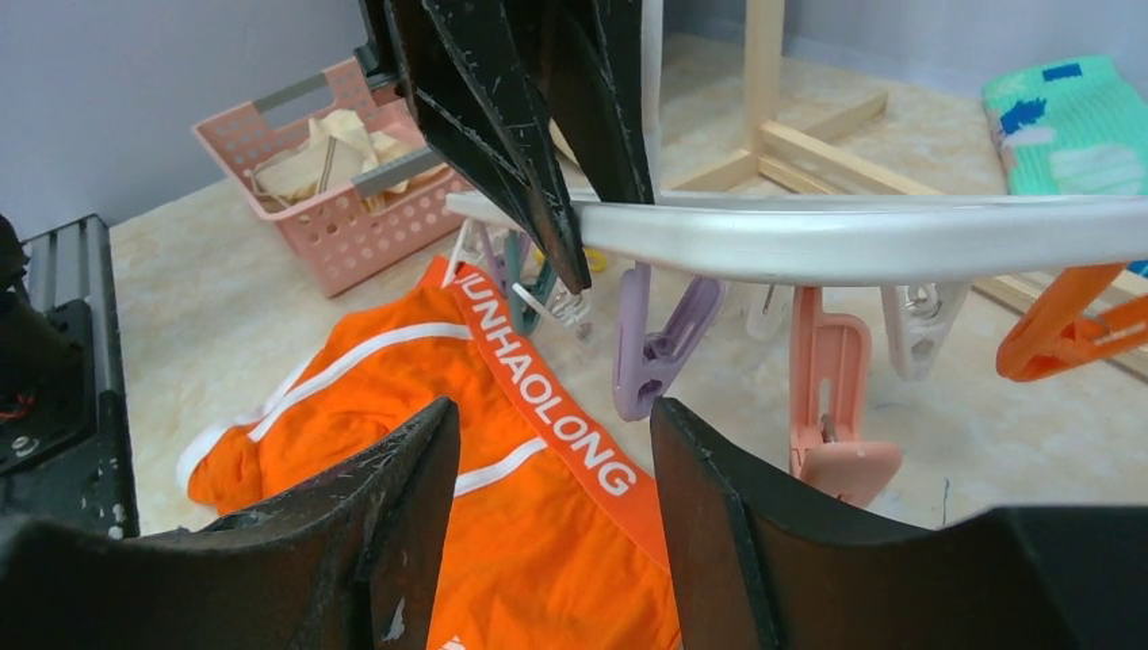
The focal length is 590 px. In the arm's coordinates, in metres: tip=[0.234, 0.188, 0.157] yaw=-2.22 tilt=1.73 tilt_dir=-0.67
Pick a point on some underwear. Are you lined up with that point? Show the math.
Underwear: at (555, 565)
Spot straight below the gripper: (614, 633)
Offset right in the picture ≈ -0.026 m
Offset up in the picture ≈ 0.032 m
Picture right, in the arm's axes = (cos(yaw), sin(yaw)) = (cos(-2.22), sin(-2.22)) = (-0.605, -0.797)
Picture up, in the arm's axes = (-sin(yaw), cos(yaw)) = (0.797, -0.605)
Move = offset right * picture right + offset up * picture up = -0.026 * (-0.605, -0.797) + 0.032 * (0.797, -0.605) = (0.041, 0.001) m
Goal = tip + move = (0.234, 0.188) + (0.041, 0.001) = (0.275, 0.189) m
Distance to move = sqrt(0.041^2 + 0.001^2) = 0.041 m
Lined up (within 0.02 m)? 0.041 >= 0.02, so no
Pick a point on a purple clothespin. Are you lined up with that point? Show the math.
Purple clothespin: at (651, 355)
Spot straight below the gripper: (614, 633)
Offset right in the picture ≈ 0.026 m
Offset up in the picture ≈ 0.035 m
Picture right, in the arm's axes = (cos(yaw), sin(yaw)) = (cos(-2.22), sin(-2.22)) = (-0.605, -0.797)
Picture up, in the arm's axes = (-sin(yaw), cos(yaw)) = (0.797, -0.605)
Move = offset right * picture right + offset up * picture up = 0.026 * (-0.605, -0.797) + 0.035 * (0.797, -0.605) = (0.012, -0.042) m
Goal = tip + move = (0.234, 0.188) + (0.012, -0.042) = (0.246, 0.146) m
Distance to move = sqrt(0.012^2 + (-0.042)^2) = 0.044 m
Lined up (within 0.02 m)? 0.044 >= 0.02, so no
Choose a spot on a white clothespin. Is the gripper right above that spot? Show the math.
White clothespin: at (922, 305)
Spot straight below the gripper: (614, 633)
Offset right in the picture ≈ 0.128 m
Offset up in the picture ≈ 0.068 m
Picture right, in the arm's axes = (cos(yaw), sin(yaw)) = (cos(-2.22), sin(-2.22)) = (-0.605, -0.797)
Picture up, in the arm's axes = (-sin(yaw), cos(yaw)) = (0.797, -0.605)
Move = offset right * picture right + offset up * picture up = 0.128 * (-0.605, -0.797) + 0.068 * (0.797, -0.605) = (-0.023, -0.143) m
Goal = tip + move = (0.234, 0.188) + (-0.023, -0.143) = (0.211, 0.045) m
Distance to move = sqrt((-0.023)^2 + (-0.143)^2) = 0.145 m
Lined up (within 0.02 m)? 0.145 >= 0.02, so no
